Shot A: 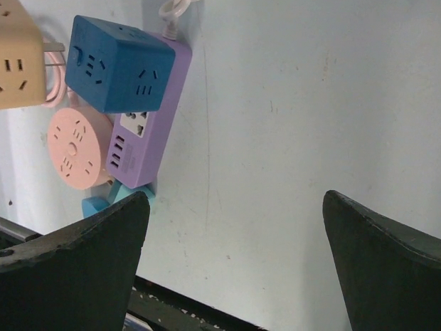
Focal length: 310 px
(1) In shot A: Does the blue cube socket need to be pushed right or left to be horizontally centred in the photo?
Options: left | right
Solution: right
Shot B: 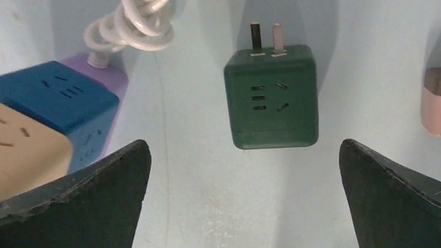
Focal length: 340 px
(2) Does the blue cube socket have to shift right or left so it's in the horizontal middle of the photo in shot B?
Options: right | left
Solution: right
